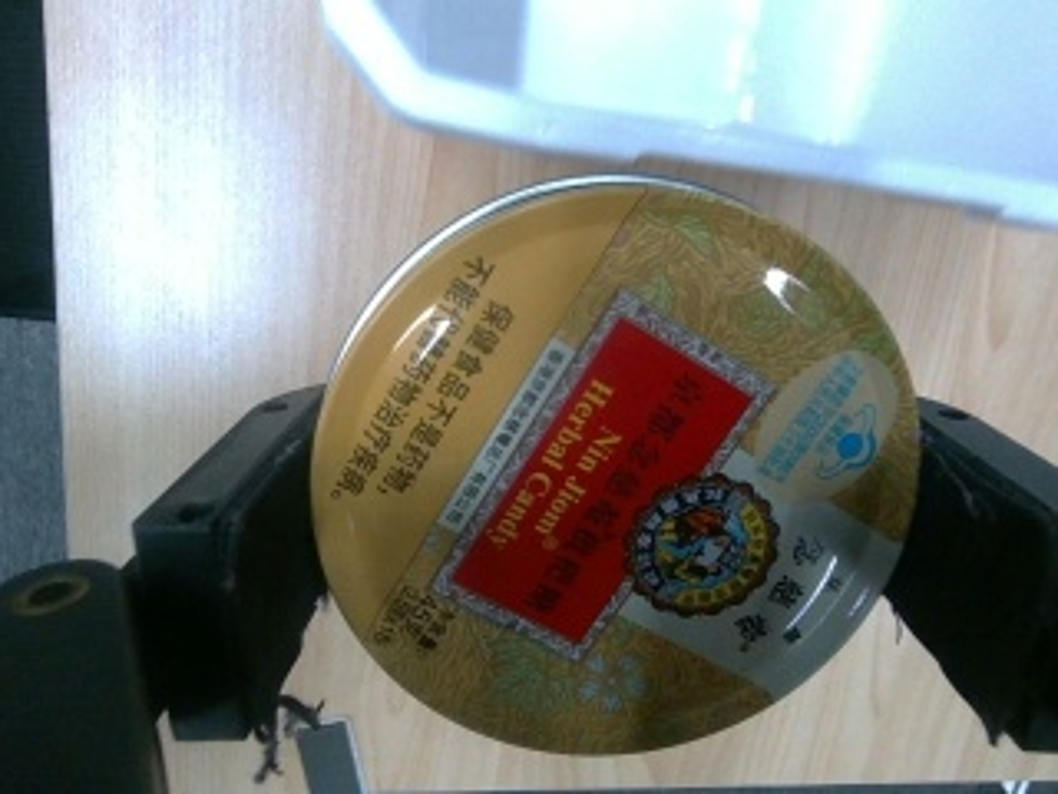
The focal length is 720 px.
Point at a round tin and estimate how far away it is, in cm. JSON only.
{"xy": [619, 435], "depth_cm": 6.7}
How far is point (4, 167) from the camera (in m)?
0.255
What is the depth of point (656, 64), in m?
0.235
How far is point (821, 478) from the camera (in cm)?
7.0
